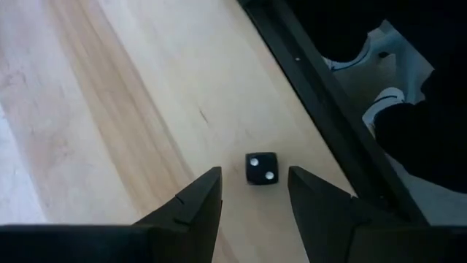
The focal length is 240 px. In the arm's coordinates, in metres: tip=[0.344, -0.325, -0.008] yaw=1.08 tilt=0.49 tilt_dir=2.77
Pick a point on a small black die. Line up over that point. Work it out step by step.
Small black die: pixel (260, 161)
Going straight down, the gripper lands at: (257, 175)
Error right in the picture ≈ 0.001 m
Error up in the picture ≈ 0.006 m
Picture right, in the arm's axes = (cos(yaw), sin(yaw)) = (cos(1.08), sin(1.08)) = (0.471, 0.882)
Picture up, in the arm's axes = (-sin(yaw), cos(yaw)) = (-0.882, 0.471)
Move = error right × picture right + error up × picture up = 0.001 × (0.471, 0.882) + 0.006 × (-0.882, 0.471) = (-0.005, 0.004) m
Target = tip + move = (0.344, -0.325) + (-0.005, 0.004) = (0.339, -0.321) m
Distance to move = √((-0.005)² + 0.004²) = 0.006 m
Lined up to begin with (within 0.02 m)? 0.006 < 0.02, so yes
